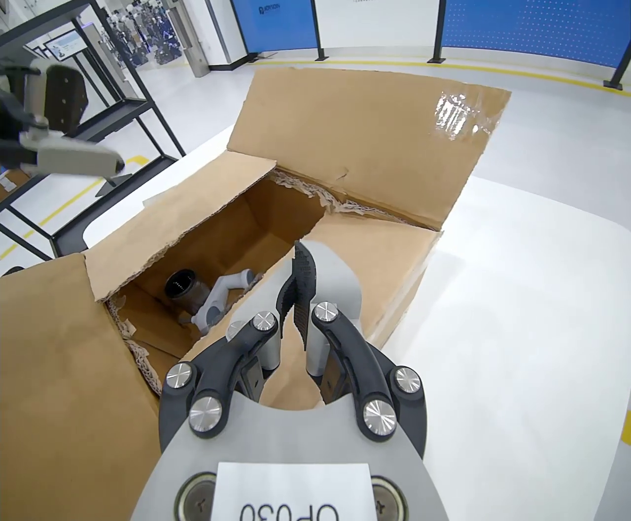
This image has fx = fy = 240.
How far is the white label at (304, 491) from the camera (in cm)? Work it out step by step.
Actual size ≈ 3.3 cm
Edge pixels: (215, 491), (372, 491)
Size in the image = 372 − 215 = 157 px
Distance = focal length × actual size ÷ size in the image = 240 × 3.3 ÷ 157 = 5.0 cm
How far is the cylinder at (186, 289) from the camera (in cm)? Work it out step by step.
Actual size ≈ 5.9 cm
Edge pixels: (170, 276), (203, 303)
Size in the image = √((203 − 170)² + (303 − 276)²) = 43 px
Distance = focal length × actual size ÷ size in the image = 240 × 5.9 ÷ 43 = 32.9 cm
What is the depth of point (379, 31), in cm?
224.2
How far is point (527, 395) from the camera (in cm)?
22.7
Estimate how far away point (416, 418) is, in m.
0.063
